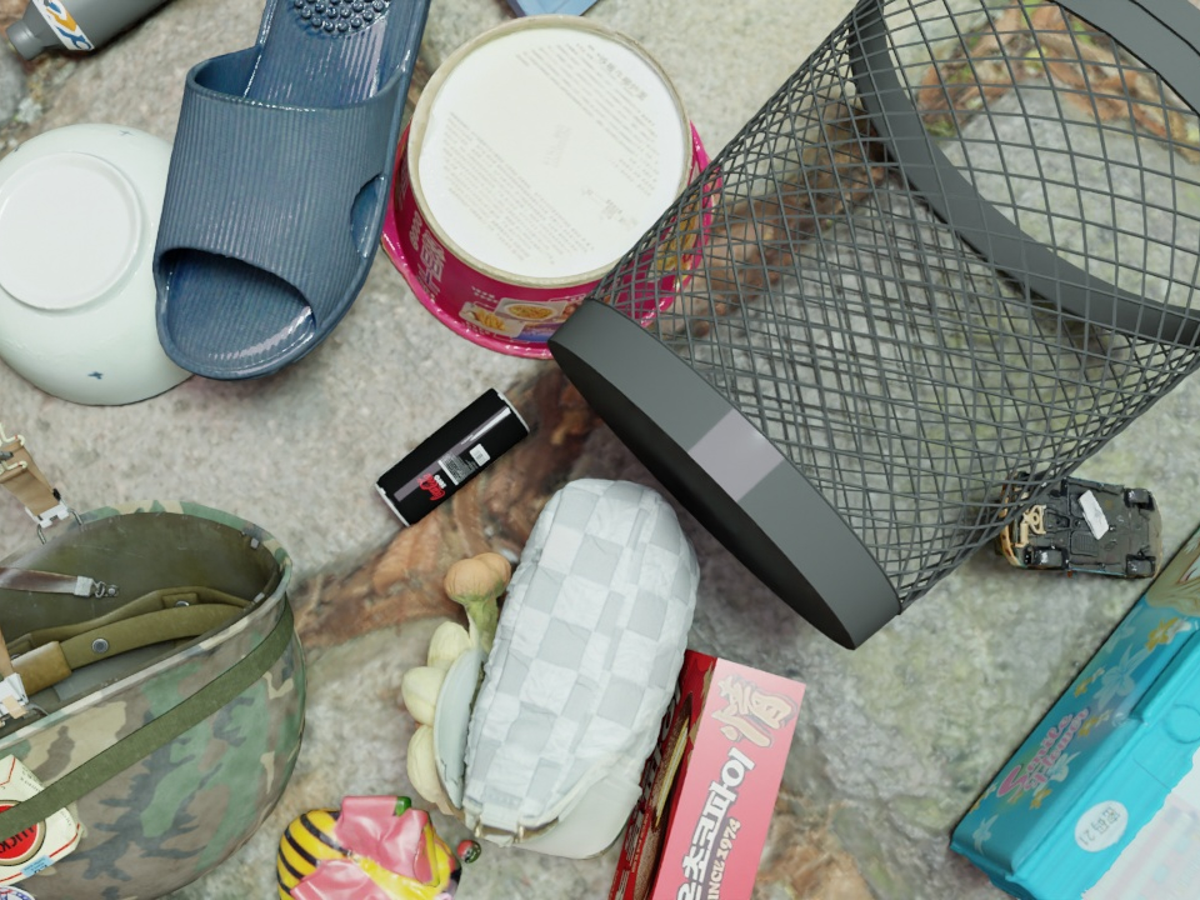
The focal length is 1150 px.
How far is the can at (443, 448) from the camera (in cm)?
59.4
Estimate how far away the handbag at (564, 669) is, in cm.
54.1
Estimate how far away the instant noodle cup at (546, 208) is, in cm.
58.6
